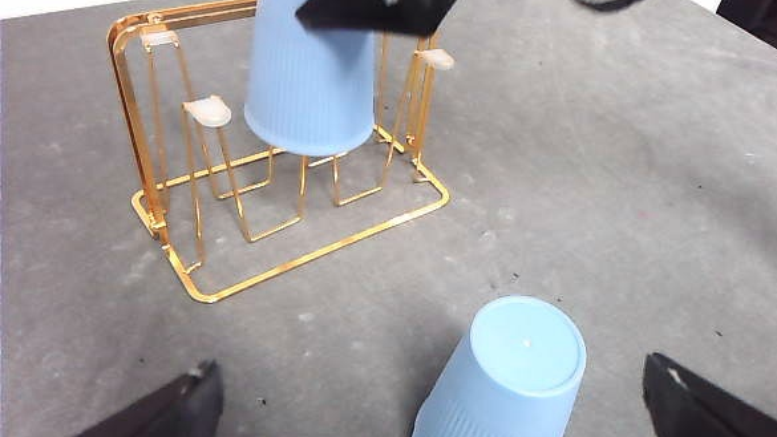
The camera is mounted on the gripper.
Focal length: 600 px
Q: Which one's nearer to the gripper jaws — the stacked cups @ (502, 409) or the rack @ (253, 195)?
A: the stacked cups
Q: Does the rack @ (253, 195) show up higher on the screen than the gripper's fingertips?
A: yes
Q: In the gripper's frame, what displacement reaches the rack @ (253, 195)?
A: left: 15.2 cm, down: 7.7 cm, forward: 37.4 cm
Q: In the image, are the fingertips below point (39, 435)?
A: no
